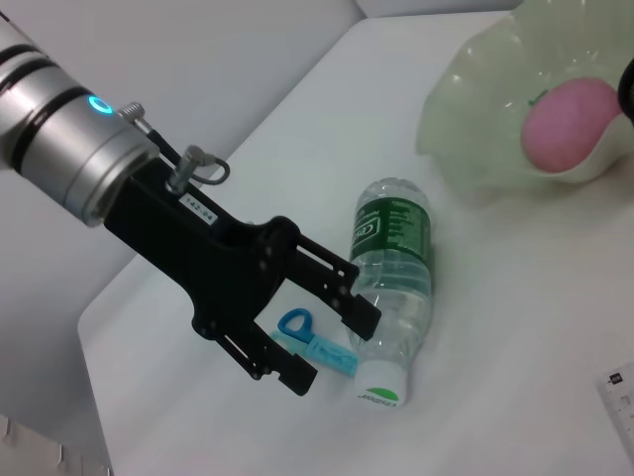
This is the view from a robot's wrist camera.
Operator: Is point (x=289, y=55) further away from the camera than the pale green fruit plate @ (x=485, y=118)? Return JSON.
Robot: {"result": true}
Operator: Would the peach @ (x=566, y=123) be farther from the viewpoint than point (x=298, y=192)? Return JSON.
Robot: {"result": false}
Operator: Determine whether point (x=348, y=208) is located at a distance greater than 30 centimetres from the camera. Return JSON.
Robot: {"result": true}
